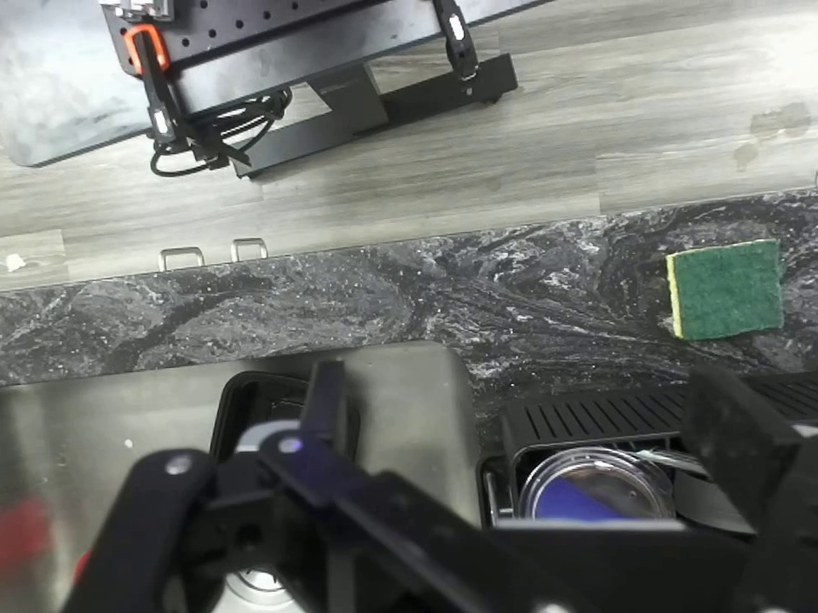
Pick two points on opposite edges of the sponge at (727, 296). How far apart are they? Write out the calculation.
Actual size ≈ 7.3 cm
Edge pixels: (721, 246), (733, 336)
Size in pixels = √((733 − 721)² + (336 − 246)²) = 91 px
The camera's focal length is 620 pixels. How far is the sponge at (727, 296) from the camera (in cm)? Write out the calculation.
Distance from the camera = focal length × actual size ÷ size in pixels = 620 × 7.3 ÷ 91 = 49.7 cm
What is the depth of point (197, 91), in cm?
57.3
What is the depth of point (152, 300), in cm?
54.9
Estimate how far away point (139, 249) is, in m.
1.534
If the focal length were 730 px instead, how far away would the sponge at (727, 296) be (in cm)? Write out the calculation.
Distance from the camera = focal length × actual size ÷ size in pixels = 730 × 7.3 ÷ 91 = 58.6 cm
